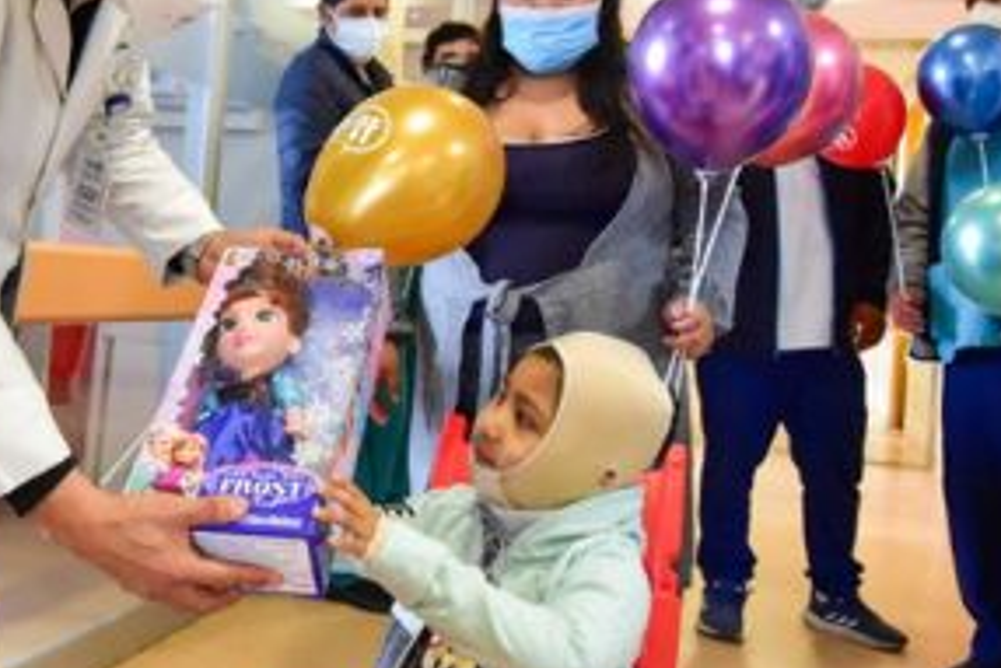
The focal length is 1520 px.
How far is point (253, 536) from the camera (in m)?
1.32
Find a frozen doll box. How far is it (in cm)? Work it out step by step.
Pixel: (271, 403)
Edges: (229, 557), (309, 257)
Span in the image = √((309 − 229)² + (557 − 257)²) = 310 px
Actual span ≈ 29.4 cm
Distance from the camera = focal length × actual span ÷ span in the image = 1520 × 29.4 ÷ 310 = 144.2 cm
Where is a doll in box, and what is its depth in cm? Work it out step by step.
Pixel: (243, 382)
Edges: (194, 491), (288, 267)
Span in the image = √((288 − 194)² + (491 − 267)²) = 243 px
Actual span ≈ 23.0 cm
Distance from the camera = focal length × actual span ÷ span in the image = 1520 × 23.0 ÷ 243 = 143.9 cm
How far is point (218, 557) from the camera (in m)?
1.35
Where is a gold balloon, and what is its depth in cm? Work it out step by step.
Pixel: (407, 176)
Edges: (306, 218), (498, 138)
Span in the image = √((498 − 306)² + (218 − 138)²) = 208 px
Actual span ≈ 26.4 cm
Distance from the camera = focal length × actual span ÷ span in the image = 1520 × 26.4 ÷ 208 = 192.9 cm
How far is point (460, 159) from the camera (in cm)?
192.9
